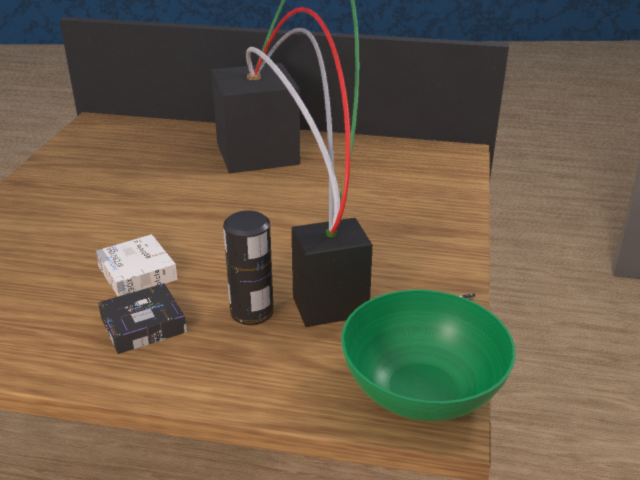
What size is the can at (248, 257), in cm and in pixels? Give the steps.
Actual span ~ 13.8 cm
Edge pixels: (245, 210), (254, 324)
Span in pixels = sqrt((254 - 245)**2 + (324 - 210)**2) = 114 px
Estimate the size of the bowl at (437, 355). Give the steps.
Actual span ~ 17.4 cm
Edge pixels: (344, 355), (515, 355)
Span in pixels = 515 - 344 = 171 px
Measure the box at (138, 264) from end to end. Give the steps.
Actual span ~ 8.4 cm
Edge pixels: (104, 274), (168, 256)
Span in pixels = sqrt((168 - 104)**2 + (274 - 256)**2) = 66 px
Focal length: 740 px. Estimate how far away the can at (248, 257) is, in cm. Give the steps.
Depth = focal length * actual span / span in pixels = 740 * 13.8 / 114 = 89.6 cm
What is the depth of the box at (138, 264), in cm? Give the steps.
Depth = focal length * actual span / span in pixels = 740 * 8.4 / 66 = 94.2 cm
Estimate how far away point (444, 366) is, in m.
0.82
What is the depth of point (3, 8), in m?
3.66
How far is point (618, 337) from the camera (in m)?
1.84
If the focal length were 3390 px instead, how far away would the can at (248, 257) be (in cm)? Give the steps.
Depth = focal length * actual span / span in pixels = 3390 * 13.8 / 114 = 410.4 cm
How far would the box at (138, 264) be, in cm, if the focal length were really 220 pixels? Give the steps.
Depth = focal length * actual span / span in pixels = 220 * 8.4 / 66 = 28.0 cm
